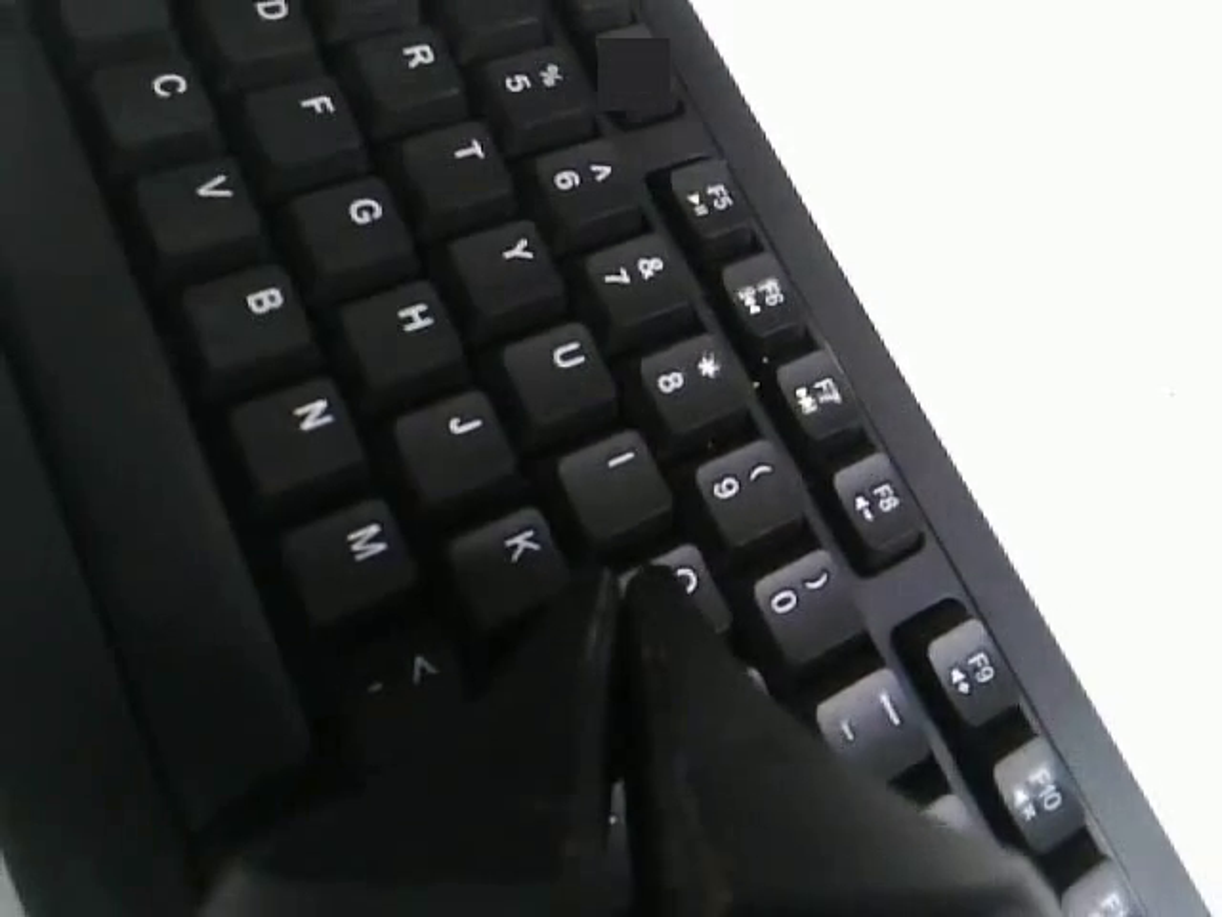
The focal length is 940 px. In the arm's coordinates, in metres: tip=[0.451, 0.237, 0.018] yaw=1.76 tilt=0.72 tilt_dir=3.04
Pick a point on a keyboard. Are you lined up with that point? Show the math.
Keyboard: at (417, 310)
Going straight down, the gripper lands at: (602, 688)
Error right in the picture ≈ -0.029 m
Error up in the picture ≈ 0.053 m
Picture right, in the arm's axes = (cos(yaw), sin(yaw)) = (cos(1.76), sin(1.76)) = (-0.188, 0.982)
Picture up, in the arm's axes = (-sin(yaw), cos(yaw)) = (-0.982, -0.188)
Move = error right × picture right + error up × picture up = -0.029 × (-0.188, 0.982) + 0.053 × (-0.982, -0.188) = (-0.047, -0.038) m
New position = tip + move = (0.451, 0.237) + (-0.047, -0.038) = (0.404, 0.199) m
Length of the move = √((-0.047)² + (-0.038)²) = 0.060 m
Lined up (within 0.02 m)? 0.060 ≥ 0.02, so no
